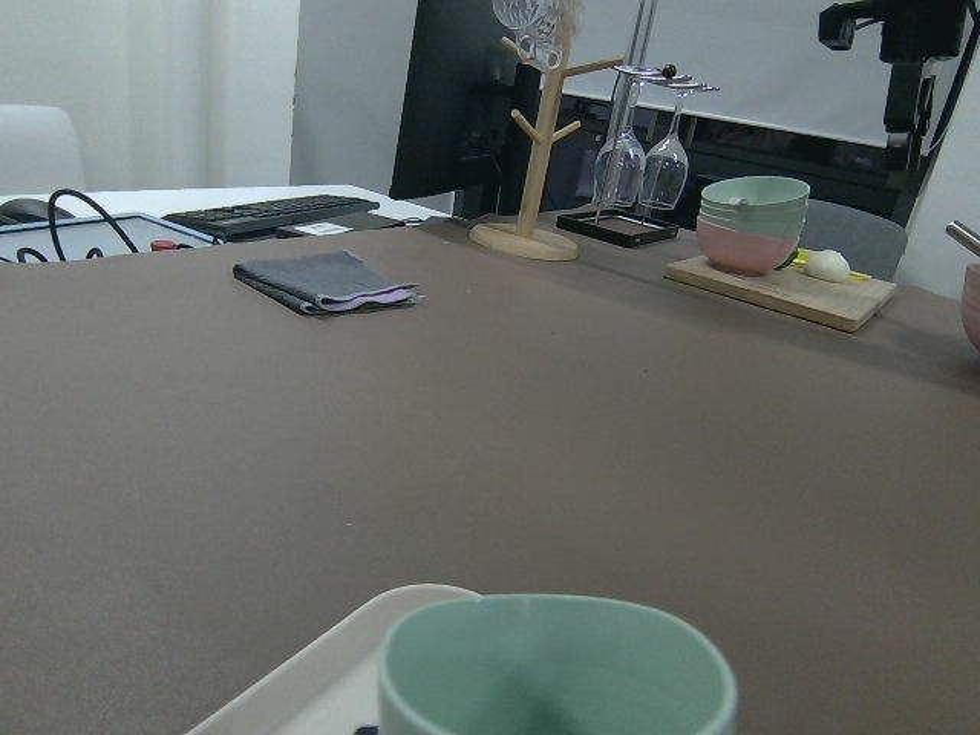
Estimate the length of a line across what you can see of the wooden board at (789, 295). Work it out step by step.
True size ≈ 25.3 cm
Edge pixels: (677, 281), (879, 307)
Size in pixels = √((879 − 677)² + (307 − 281)²) = 204 px
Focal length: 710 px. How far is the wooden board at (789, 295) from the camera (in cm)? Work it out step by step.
Distance = focal length × true size / size in pixels = 710 × 25.3 / 204 = 88.1 cm
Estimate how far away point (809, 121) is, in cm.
240.9
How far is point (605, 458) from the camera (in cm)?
42.7
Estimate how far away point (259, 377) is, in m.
0.452
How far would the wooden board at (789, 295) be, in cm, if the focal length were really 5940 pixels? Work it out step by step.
Distance = focal length × true size / size in pixels = 5940 × 25.3 / 204 = 736.7 cm
